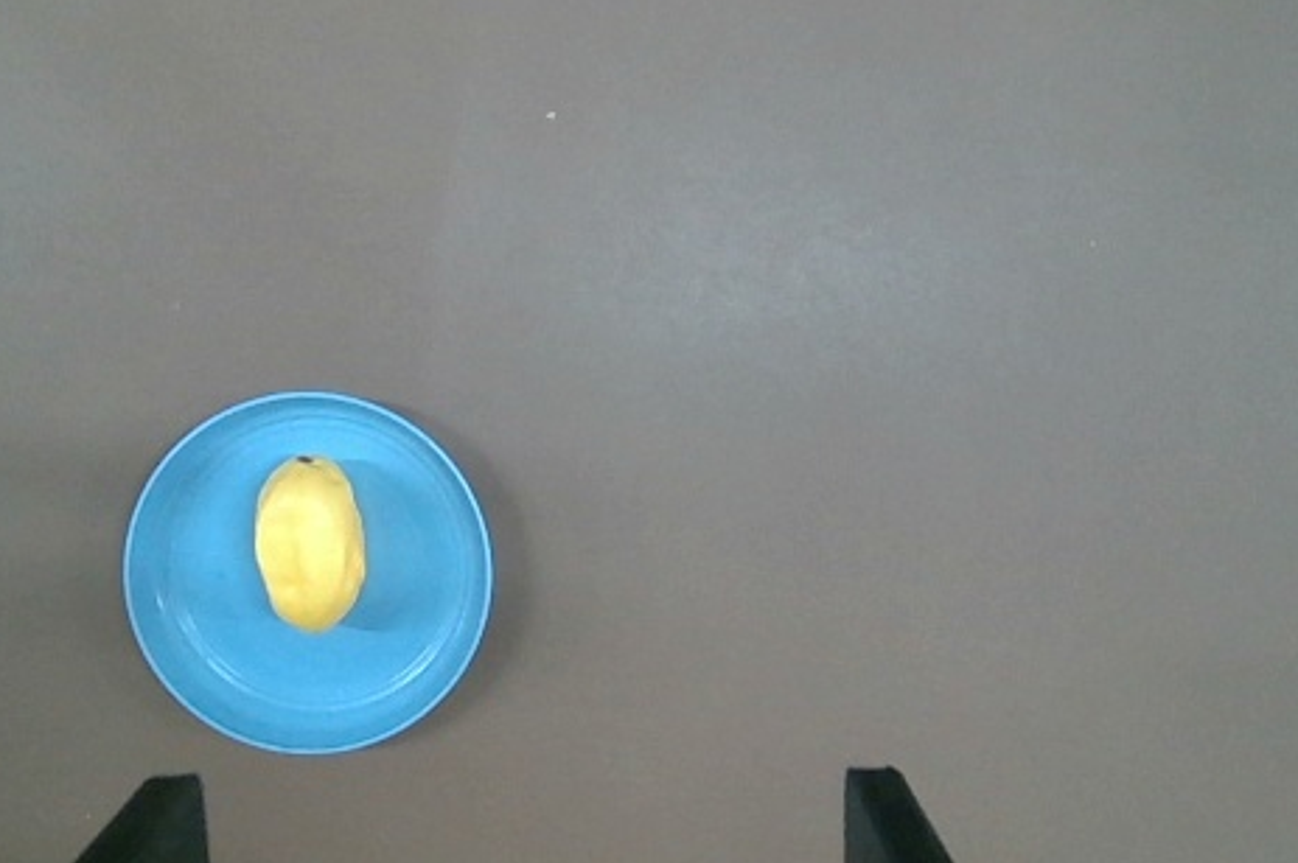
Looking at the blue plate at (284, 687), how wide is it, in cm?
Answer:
19.8 centimeters.
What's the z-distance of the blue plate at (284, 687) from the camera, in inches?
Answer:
23.7 inches.
